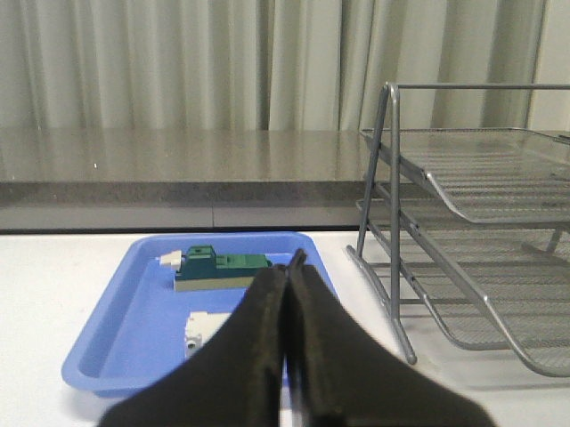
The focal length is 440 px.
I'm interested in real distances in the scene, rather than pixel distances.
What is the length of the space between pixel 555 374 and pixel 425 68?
0.998m

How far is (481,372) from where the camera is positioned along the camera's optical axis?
422 mm

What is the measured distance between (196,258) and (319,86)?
74.1 cm

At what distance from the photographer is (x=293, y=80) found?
117.9cm

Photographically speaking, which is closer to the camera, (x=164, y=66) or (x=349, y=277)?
(x=349, y=277)

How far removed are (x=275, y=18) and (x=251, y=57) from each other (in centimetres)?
11.5

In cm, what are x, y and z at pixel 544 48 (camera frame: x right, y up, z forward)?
(66.0, 36.9, 112.1)

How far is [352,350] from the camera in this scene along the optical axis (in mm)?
76

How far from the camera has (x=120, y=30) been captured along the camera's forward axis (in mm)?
1135

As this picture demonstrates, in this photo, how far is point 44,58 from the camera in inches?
43.94

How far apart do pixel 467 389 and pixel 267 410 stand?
0.401m

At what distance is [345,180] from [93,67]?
0.802 meters

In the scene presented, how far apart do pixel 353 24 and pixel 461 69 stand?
0.317 metres

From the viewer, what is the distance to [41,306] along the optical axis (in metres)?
0.525

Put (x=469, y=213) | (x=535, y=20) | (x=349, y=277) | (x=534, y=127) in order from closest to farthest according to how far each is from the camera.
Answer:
(x=469, y=213) < (x=349, y=277) < (x=535, y=20) < (x=534, y=127)

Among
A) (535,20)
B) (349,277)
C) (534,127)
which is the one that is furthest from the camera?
(534,127)

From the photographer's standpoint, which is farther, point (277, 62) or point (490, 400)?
point (277, 62)

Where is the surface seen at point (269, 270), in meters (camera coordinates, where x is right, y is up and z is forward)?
(-0.004, -0.021, 0.116)

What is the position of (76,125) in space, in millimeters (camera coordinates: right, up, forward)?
(-569, 183, 1196)

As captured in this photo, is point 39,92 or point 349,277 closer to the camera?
point 349,277

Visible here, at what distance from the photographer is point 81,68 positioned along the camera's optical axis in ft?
3.810

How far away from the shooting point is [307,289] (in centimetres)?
10.4

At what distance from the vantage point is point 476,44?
115.6cm
